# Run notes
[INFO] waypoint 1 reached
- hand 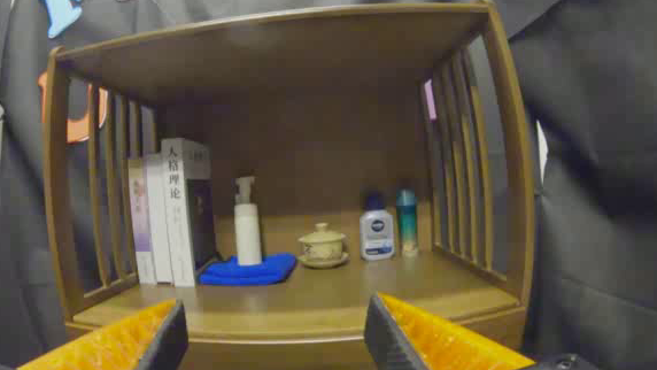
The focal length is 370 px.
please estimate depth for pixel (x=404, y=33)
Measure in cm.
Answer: 44.2 cm
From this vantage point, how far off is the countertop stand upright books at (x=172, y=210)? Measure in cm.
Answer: 54.2 cm
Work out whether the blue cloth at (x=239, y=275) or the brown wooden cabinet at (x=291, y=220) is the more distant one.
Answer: the brown wooden cabinet
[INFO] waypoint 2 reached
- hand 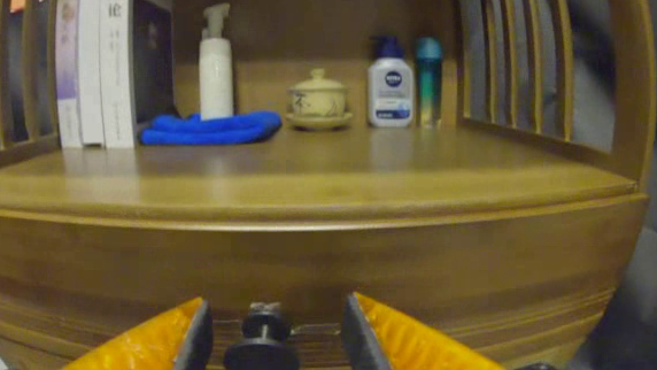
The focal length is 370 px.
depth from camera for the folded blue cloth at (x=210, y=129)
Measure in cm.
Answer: 36.8 cm
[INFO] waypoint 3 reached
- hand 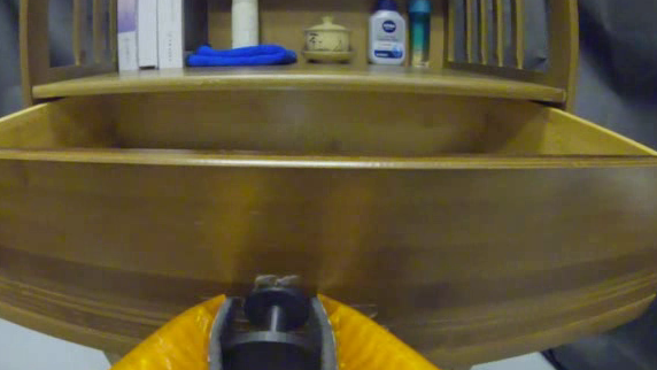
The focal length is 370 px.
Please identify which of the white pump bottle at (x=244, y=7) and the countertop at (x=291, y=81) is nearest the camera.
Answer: the countertop
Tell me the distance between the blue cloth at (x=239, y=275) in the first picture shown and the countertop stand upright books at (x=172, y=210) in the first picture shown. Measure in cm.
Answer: 15.8 cm
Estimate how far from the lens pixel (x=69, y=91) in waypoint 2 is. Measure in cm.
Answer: 32.7 cm
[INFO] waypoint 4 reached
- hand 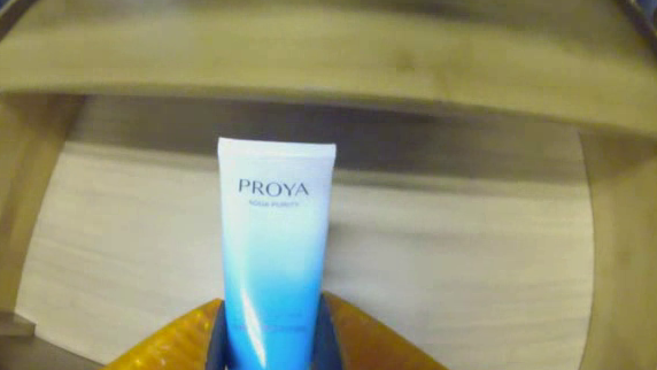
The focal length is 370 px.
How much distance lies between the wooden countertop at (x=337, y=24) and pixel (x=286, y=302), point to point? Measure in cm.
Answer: 16.4 cm
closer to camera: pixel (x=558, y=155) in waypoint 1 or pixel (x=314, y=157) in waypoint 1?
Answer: pixel (x=314, y=157) in waypoint 1
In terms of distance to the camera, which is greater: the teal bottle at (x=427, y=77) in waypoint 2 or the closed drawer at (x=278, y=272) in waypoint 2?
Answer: the teal bottle
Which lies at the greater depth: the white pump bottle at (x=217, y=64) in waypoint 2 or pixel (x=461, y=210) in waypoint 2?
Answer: the white pump bottle at (x=217, y=64) in waypoint 2
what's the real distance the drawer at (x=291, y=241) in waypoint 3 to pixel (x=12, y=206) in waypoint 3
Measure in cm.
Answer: 13.5 cm
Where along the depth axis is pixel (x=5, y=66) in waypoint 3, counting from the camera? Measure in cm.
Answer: 70.4 cm
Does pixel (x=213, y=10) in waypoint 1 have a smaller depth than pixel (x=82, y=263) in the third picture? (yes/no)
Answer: no
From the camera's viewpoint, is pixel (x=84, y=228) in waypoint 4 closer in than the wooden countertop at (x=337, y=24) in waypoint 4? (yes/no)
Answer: no
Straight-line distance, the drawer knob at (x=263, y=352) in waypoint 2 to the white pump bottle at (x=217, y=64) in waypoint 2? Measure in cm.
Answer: 40.5 cm
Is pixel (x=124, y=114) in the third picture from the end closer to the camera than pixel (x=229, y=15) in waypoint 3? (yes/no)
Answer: yes
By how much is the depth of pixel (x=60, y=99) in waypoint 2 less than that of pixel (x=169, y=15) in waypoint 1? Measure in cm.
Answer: 66.7 cm
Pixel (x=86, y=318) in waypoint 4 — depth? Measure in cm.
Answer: 22.7 cm
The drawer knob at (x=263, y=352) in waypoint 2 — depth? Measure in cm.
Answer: 15.0 cm
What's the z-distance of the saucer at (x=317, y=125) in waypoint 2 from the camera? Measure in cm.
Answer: 44.4 cm
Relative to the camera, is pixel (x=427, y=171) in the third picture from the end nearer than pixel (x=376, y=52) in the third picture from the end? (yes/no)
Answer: yes
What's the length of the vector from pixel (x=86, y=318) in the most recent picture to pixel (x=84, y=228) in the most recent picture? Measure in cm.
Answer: 8.9 cm
